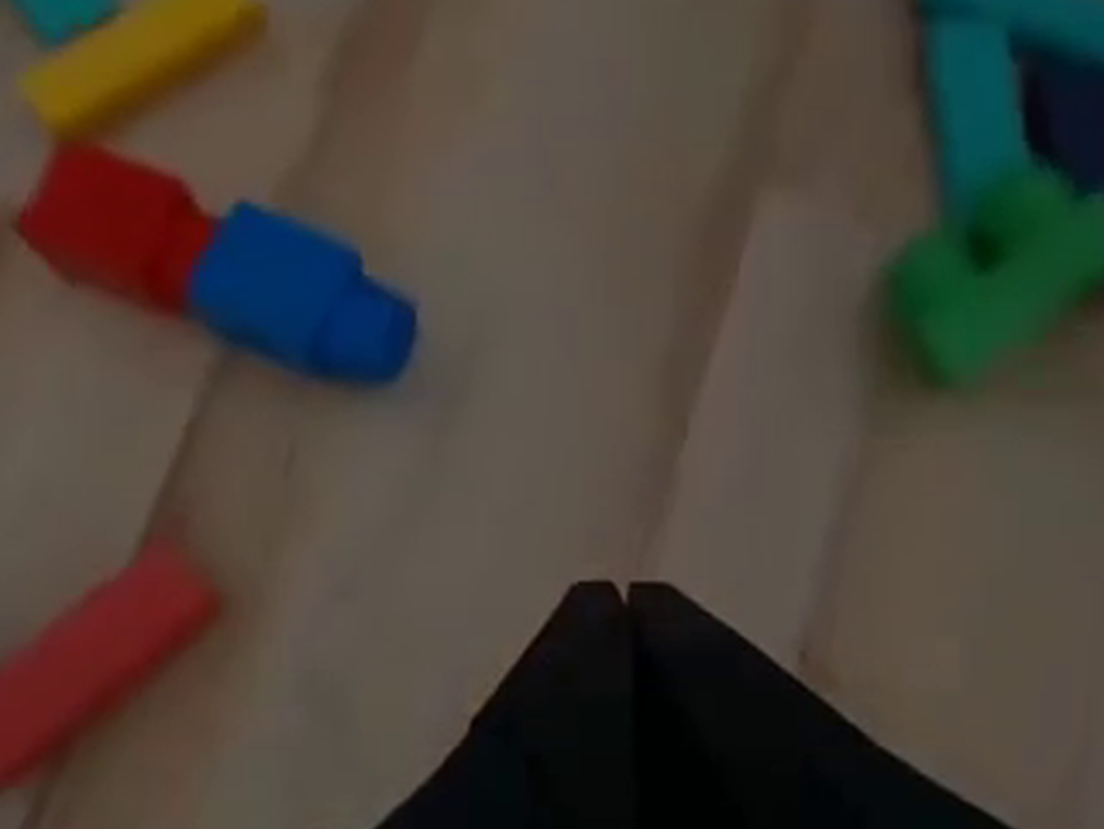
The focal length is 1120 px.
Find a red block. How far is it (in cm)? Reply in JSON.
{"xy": [104, 641], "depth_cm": 29.2}
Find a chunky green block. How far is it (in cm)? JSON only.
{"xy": [992, 276], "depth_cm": 30.6}
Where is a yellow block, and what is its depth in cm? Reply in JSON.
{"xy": [173, 32], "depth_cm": 33.9}
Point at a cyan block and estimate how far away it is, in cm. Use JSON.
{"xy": [1091, 22], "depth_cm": 35.2}
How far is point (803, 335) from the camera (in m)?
0.338
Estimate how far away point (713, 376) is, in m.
0.333
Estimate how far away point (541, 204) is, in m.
0.345
